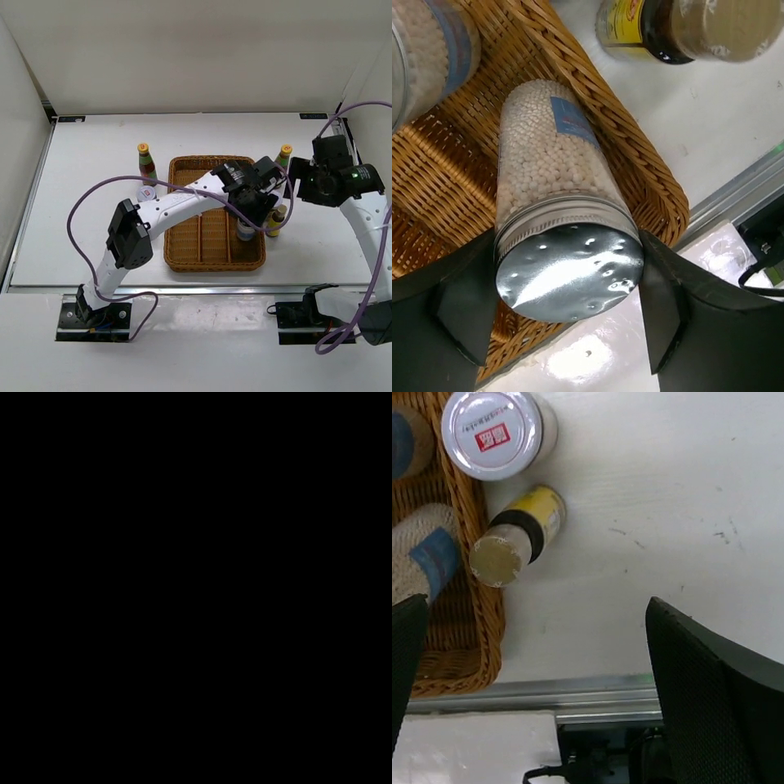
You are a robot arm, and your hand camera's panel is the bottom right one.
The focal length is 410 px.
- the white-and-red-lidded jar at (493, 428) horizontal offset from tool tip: 3 cm to the left.
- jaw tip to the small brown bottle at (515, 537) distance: 7 cm.
